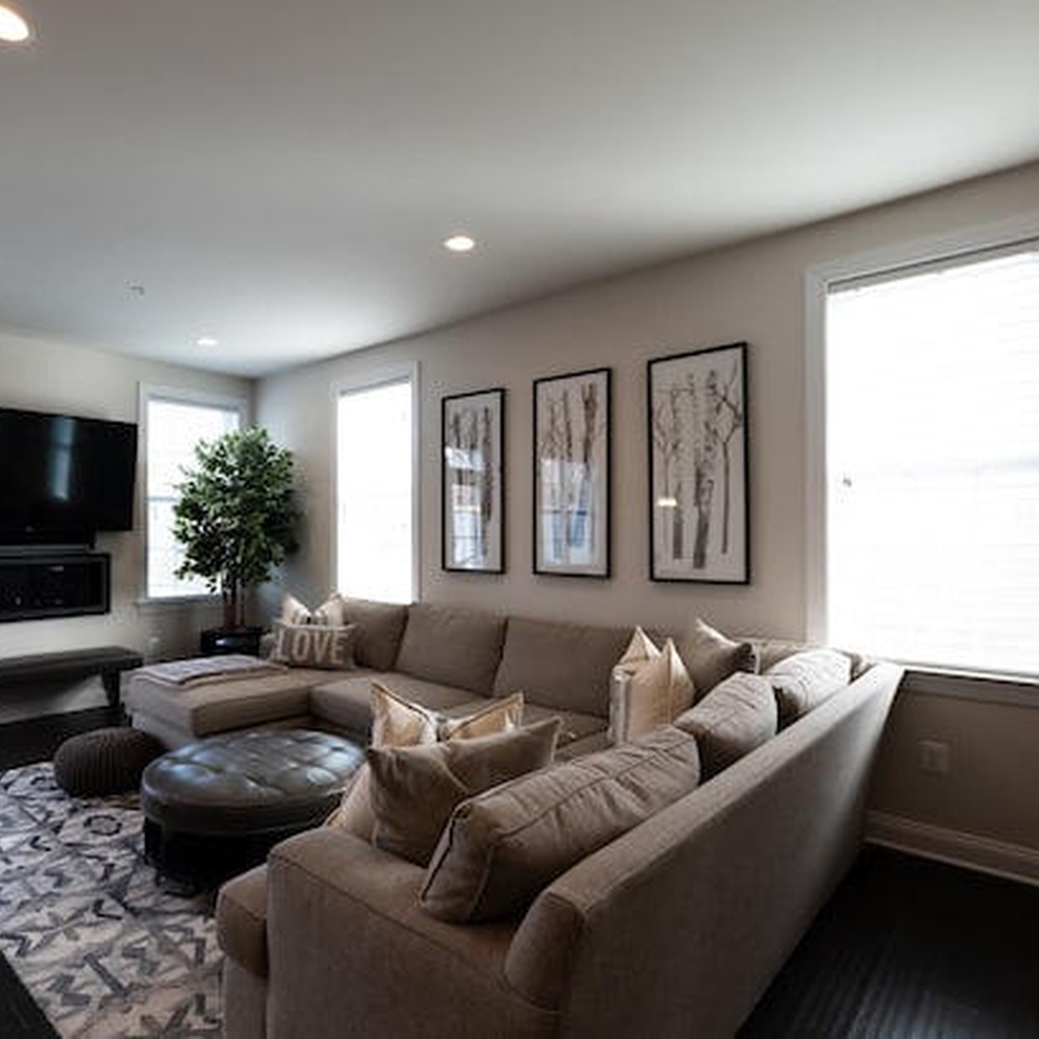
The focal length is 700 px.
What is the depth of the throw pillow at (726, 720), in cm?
194.1
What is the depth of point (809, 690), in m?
2.467
